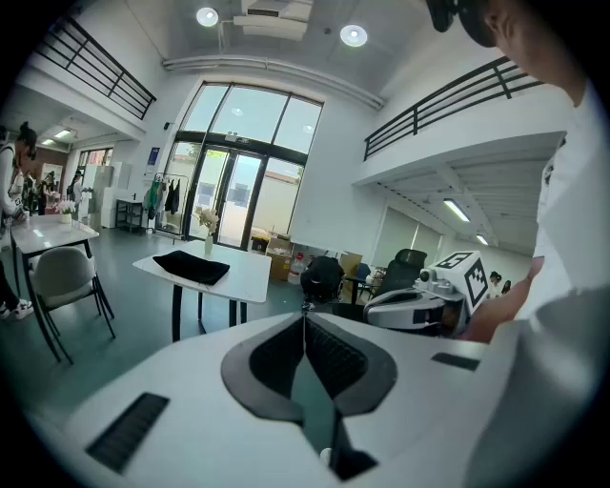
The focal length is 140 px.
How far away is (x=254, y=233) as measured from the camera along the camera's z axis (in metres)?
3.41

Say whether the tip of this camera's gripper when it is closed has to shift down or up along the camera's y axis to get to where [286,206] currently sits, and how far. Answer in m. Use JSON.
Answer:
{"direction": "up", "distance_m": 0.937}

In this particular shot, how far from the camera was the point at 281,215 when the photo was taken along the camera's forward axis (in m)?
3.48

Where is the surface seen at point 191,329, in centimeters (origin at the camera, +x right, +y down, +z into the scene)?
(-101.2, 77.8, 97.1)

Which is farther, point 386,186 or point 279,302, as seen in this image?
point 386,186

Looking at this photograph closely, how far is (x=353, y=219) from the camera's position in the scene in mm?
3530

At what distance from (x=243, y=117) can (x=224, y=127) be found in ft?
1.78

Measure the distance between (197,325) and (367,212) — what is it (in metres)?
3.98

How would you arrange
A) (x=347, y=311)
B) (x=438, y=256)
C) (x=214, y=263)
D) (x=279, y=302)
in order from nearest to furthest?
1. (x=214, y=263)
2. (x=347, y=311)
3. (x=279, y=302)
4. (x=438, y=256)

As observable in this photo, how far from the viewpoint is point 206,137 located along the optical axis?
269.6 centimetres

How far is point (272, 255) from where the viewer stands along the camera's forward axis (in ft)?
8.45

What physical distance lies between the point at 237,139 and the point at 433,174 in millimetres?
4246

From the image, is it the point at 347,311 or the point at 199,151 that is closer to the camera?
the point at 347,311

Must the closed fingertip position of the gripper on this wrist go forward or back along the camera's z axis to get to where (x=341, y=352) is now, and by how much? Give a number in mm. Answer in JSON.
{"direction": "back", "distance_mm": 44}

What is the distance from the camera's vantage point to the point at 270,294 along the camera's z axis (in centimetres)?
208.3

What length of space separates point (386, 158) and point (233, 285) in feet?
9.71

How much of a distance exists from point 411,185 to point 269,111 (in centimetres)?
396.6

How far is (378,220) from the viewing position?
12.111 feet

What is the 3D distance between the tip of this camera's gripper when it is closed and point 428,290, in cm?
19.4

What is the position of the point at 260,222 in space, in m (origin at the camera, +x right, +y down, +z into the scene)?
(-1.068, -0.480, 3.400)

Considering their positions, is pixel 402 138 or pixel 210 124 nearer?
pixel 402 138

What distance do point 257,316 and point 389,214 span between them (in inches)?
159.30

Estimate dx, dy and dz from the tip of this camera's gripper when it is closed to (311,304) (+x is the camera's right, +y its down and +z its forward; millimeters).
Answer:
(83, 821, 1816)

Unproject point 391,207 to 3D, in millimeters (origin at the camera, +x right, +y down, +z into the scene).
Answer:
(2465, -999, 3696)

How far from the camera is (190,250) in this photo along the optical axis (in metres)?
0.86

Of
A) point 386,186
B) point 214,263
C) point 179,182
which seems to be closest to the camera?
point 214,263

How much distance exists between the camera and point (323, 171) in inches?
126.63
